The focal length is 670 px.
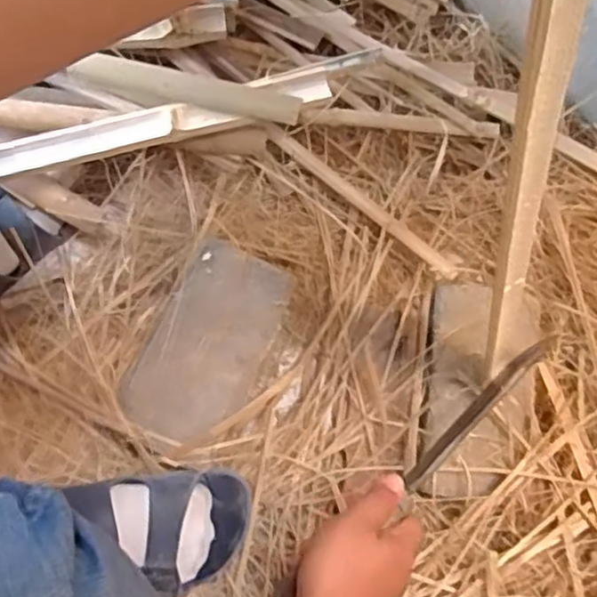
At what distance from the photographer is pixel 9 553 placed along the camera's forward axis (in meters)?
0.28

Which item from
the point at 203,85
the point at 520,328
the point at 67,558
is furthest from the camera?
the point at 520,328

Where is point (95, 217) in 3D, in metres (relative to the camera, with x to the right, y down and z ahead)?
(-0.203, -0.081, 0.670)

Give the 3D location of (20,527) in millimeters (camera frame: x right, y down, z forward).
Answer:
(-119, 98, 293)

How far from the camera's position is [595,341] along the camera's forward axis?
0.69 metres

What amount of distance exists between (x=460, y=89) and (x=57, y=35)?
0.61 meters

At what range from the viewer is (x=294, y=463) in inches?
26.06

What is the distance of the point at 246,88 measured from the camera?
629 mm

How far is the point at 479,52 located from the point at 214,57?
295 mm

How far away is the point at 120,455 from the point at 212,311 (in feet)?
0.53

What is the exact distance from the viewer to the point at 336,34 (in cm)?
72.0

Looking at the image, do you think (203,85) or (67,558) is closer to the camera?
(67,558)

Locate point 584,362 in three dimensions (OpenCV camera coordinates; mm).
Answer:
(292, 65, 693)

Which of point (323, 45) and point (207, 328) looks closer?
point (207, 328)

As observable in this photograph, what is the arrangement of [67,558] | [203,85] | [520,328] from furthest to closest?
[520,328] > [203,85] > [67,558]

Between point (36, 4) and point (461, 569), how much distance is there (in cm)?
61.0

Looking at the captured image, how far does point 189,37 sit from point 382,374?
396mm

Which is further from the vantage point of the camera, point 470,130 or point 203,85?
point 470,130

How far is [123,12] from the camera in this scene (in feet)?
0.61

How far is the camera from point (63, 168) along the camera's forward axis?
0.67 m

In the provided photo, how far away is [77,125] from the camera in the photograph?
63.3 centimetres

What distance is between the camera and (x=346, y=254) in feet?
2.34

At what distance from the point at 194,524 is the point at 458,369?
0.29 meters
